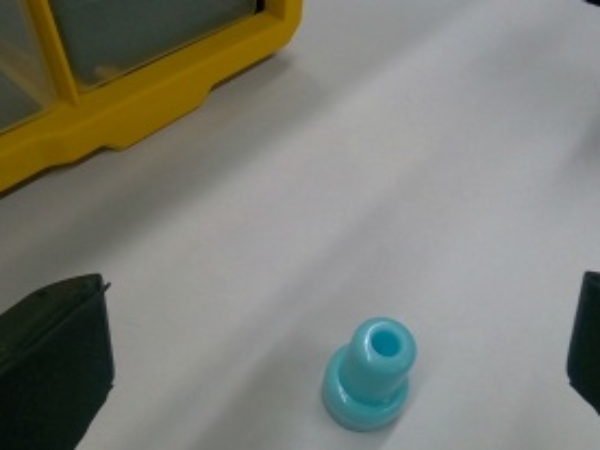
Q1. Planning a pinch grasp on the glossy blue bead: how wide is it (cm)? Just the number.
A1. 2.5

Q2. Tell me how far into the scene the glossy blue bead sits, measured from the camera. In cm, please. Just the number.
A2. 13.2

